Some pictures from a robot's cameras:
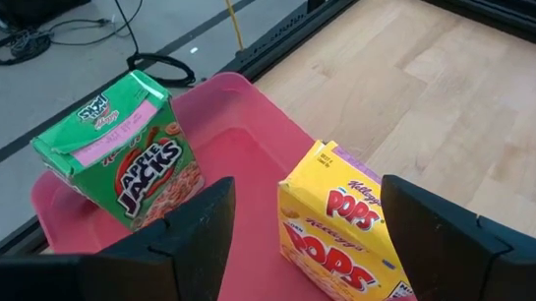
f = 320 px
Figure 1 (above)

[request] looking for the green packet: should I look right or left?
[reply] Left.
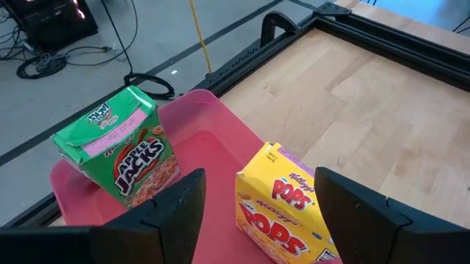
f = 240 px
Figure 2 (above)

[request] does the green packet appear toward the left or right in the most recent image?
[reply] Left.
